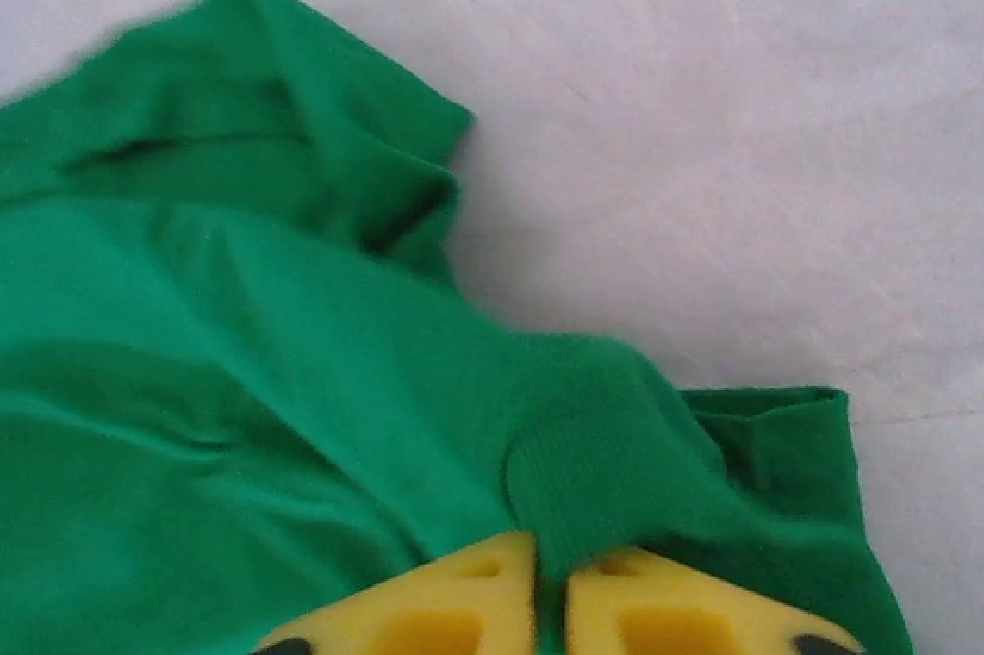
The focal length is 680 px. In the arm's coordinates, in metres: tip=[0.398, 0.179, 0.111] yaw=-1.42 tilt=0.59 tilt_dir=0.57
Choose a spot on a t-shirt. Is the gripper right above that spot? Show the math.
T-shirt: at (254, 362)
Going straight down, the gripper lands at: (640, 468)
Gap right in the image ≈ -0.078 m
Gap up in the image ≈ 0.029 m
Image right, in the arm's axes = (cos(yaw), sin(yaw)) = (cos(-1.42), sin(-1.42)) = (0.150, -0.989)
Image up, in the arm's axes = (-sin(yaw), cos(yaw)) = (0.989, 0.150)
Move = gap right × image right + gap up × image up = -0.078 × (0.150, -0.989) + 0.029 × (0.989, 0.150) = (0.017, 0.081) m
Target = tip + move = (0.398, 0.179) + (0.017, 0.081) = (0.415, 0.260) m
Distance to move = √(0.017² + 0.081²) = 0.083 m
Lined up (within 0.02 m)? 0.083 ≥ 0.02, so no
